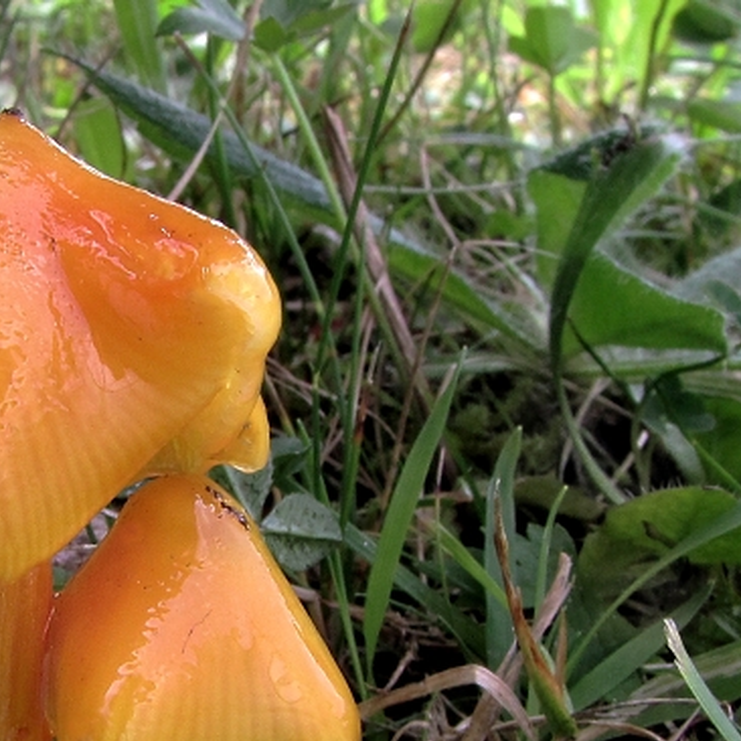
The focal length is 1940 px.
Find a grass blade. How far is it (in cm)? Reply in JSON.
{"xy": [401, 515], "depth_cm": 19.5}
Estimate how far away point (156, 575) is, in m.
0.152
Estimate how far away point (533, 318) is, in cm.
25.1
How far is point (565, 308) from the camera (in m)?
0.234
